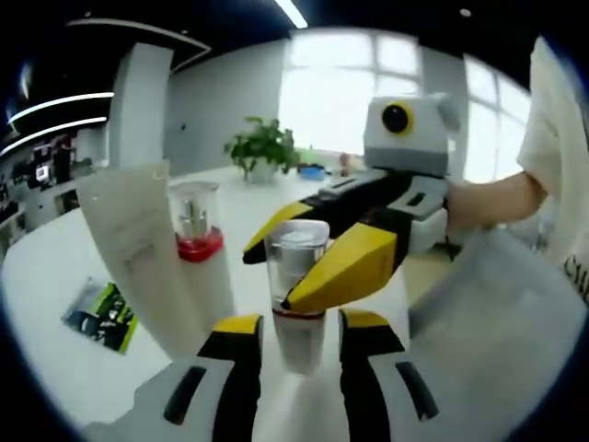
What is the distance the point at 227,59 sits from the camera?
6.811 ft

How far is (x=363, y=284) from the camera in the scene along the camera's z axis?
0.241 feet

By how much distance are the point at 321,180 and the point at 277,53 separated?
216.9cm

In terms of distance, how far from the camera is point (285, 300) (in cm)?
6.7

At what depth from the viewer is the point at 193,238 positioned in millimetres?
122

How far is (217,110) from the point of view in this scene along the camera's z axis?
2.391 metres

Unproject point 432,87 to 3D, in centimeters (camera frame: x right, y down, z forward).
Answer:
(158.2, -157.3, 151.1)

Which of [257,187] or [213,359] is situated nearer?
[213,359]

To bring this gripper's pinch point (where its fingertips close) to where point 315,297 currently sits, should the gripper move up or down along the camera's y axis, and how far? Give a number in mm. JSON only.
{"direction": "up", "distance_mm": 23}

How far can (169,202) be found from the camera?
0.328 ft

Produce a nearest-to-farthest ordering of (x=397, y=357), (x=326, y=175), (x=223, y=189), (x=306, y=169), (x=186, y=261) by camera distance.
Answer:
(x=397, y=357), (x=186, y=261), (x=223, y=189), (x=306, y=169), (x=326, y=175)

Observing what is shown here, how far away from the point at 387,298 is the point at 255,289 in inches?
7.76

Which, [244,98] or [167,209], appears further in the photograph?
[244,98]

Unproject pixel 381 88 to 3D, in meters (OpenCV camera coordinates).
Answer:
(0.959, -1.529, 1.753)

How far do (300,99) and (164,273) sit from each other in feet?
8.190

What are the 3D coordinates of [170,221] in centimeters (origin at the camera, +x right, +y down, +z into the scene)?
(-7.8, 0.1, 10.1)

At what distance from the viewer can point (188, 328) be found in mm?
110

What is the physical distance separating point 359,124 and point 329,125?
0.360 metres

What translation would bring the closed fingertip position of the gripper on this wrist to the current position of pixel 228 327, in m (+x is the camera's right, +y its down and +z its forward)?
(-0.034, 0.006, -0.037)

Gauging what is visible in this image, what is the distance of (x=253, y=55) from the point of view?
6.516 feet

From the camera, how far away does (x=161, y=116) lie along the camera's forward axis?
2034 millimetres

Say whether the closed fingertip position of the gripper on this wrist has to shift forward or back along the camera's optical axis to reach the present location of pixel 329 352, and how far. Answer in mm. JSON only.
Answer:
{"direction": "forward", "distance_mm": 51}

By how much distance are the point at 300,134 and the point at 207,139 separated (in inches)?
58.04

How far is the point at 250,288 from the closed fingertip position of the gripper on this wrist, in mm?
162

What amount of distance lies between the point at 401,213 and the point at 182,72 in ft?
13.433

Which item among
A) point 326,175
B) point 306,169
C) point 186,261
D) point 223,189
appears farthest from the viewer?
point 326,175

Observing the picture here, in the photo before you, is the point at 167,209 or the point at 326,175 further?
the point at 326,175
